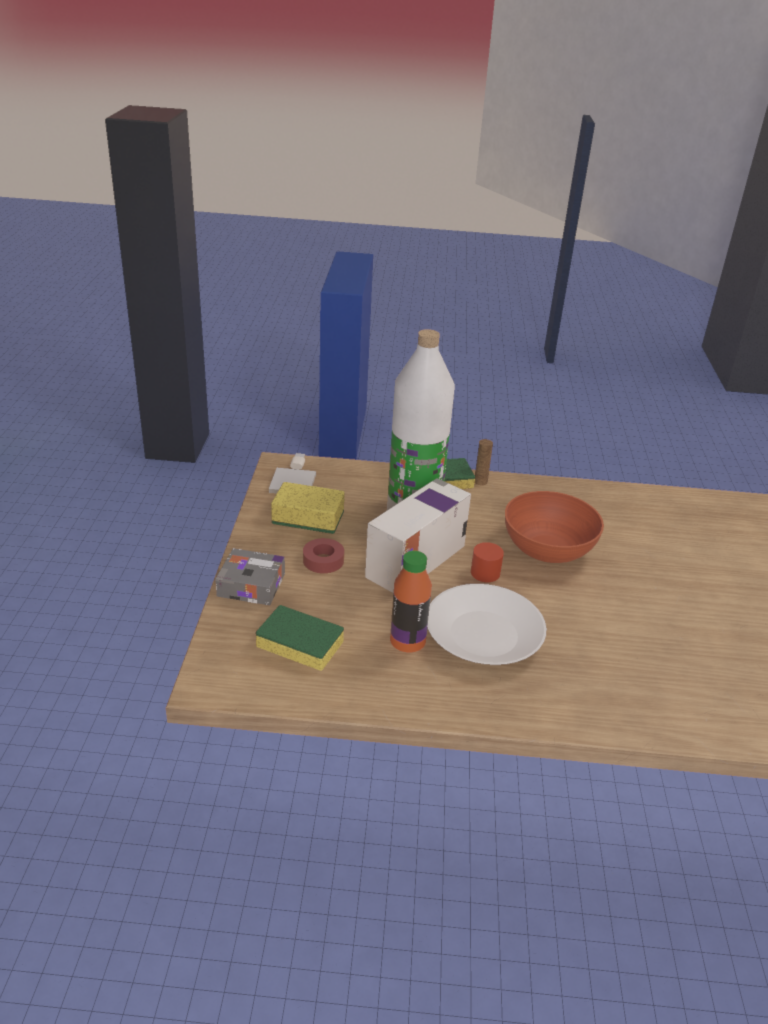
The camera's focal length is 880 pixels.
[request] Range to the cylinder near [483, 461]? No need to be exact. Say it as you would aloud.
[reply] one hundred forty-eight centimetres
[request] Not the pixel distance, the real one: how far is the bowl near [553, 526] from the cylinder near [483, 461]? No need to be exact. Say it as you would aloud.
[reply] seventeen centimetres
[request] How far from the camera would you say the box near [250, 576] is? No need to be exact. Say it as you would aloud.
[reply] one hundred twenty-two centimetres
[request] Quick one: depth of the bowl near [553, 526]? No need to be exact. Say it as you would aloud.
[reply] one hundred forty centimetres
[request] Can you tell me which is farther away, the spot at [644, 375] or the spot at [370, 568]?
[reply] the spot at [644, 375]
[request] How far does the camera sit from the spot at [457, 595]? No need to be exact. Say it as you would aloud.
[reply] one hundred twenty-three centimetres
